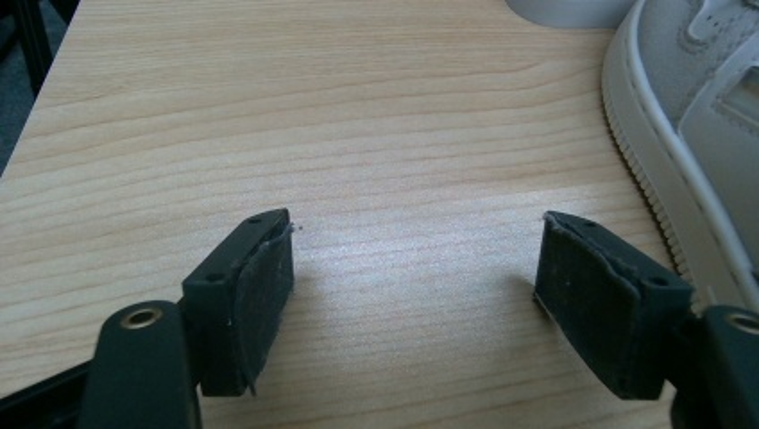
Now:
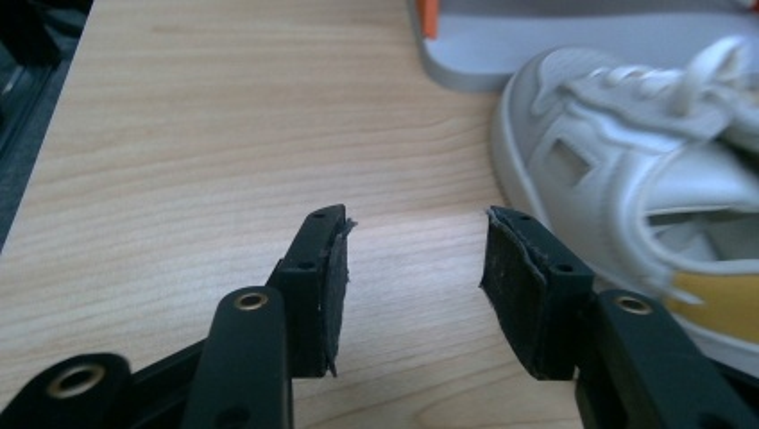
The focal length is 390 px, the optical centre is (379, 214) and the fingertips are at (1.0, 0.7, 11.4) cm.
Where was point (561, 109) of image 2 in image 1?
[751, 26]
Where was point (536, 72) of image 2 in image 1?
out of view
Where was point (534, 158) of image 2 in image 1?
[694, 103]
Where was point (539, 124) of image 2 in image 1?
[706, 53]
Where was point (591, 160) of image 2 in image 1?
out of view
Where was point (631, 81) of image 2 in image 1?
out of view
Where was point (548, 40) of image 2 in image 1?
out of view
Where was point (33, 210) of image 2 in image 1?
[22, 168]
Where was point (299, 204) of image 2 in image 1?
[345, 168]
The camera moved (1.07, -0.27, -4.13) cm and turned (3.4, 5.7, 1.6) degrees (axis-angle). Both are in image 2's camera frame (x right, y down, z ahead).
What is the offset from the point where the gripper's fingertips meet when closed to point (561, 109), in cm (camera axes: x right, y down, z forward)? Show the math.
In image 1: (751, 26)
Lens distortion: small
Without the rotation = (751, 26) rotated by (-3.4, -5.7, -1.6) degrees = (671, 59)
Disparity in x = 671 - 561 = 110 px
Pixels from centre = 671 - 379 = 292 px
Depth = (focal length * move right - pixels from centre * move ahead) / disparity = (390 * 1.07 - 292 * (-4.13)) / 110 = (417.3 - (-1205.96)) / 110 = 1623.26 / 110 = 14.8 cm
Right of the camera = (x - centre x) * depth / focal length = (561 - 379) * 14.8 / 390 = 6.9 cm
Down from the camera = (y - centre y) * depth / focal length = (109 - 214) * 14.8 / 390 = -4.0 cm
Offset = (right, down, depth) - fingertips = (6.9, -4.0, 14.8) - (1.0, 0.7, 11.4) = (5.9, -4.7, 3.4) cm
Between the fingers? no
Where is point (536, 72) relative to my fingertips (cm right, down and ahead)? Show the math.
In image 1: out of view, so can't triangulate
Depth: about 17.1 cm
Right of the camera = (x - centre x) * depth / focal length = (536 - 379) * 17.1 / 390 = 6.9 cm
Down from the camera = (y - centre y) * depth / focal length = (72 - 214) * 17.1 / 390 = -6.2 cm
Offset = (right, down, depth) - fingertips = (6.9, -6.2, 17.1) - (1.0, 0.7, 11.4) = (5.9, -6.9, 5.7) cm
Between the fingers? no
